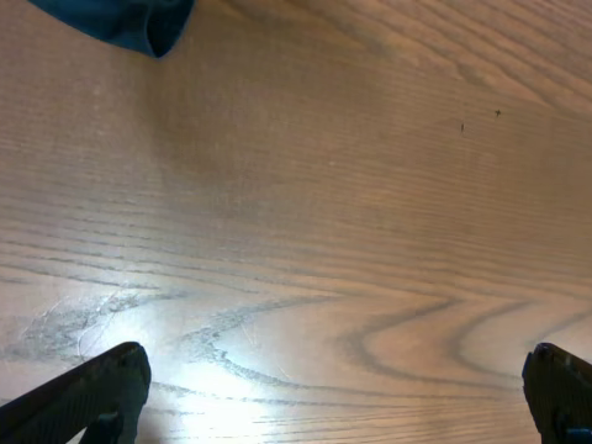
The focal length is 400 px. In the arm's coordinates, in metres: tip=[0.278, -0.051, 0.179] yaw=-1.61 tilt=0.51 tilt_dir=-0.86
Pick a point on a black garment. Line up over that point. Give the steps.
Black garment: pixel (137, 25)
Where the gripper would land: (230, 241)
Offset right in the picture ≈ -0.051 m
Offset up in the picture ≈ 0.125 m
Picture right, in the arm's axes = (cos(yaw), sin(yaw)) = (cos(-1.61), sin(-1.61)) = (-0.039, -0.999)
Picture up, in the arm's axes = (-sin(yaw), cos(yaw)) = (0.999, -0.039)
Move = offset right × picture right + offset up × picture up = -0.051 × (-0.039, -0.999) + 0.125 × (0.999, -0.039) = (0.127, 0.046) m
Target = tip + move = (0.278, -0.051) + (0.127, 0.046) = (0.405, -0.005) m
Distance to move = √(0.127² + 0.046²) = 0.135 m
Lined up to begin with (within 0.02 m)? 0.135 ≥ 0.02, so no
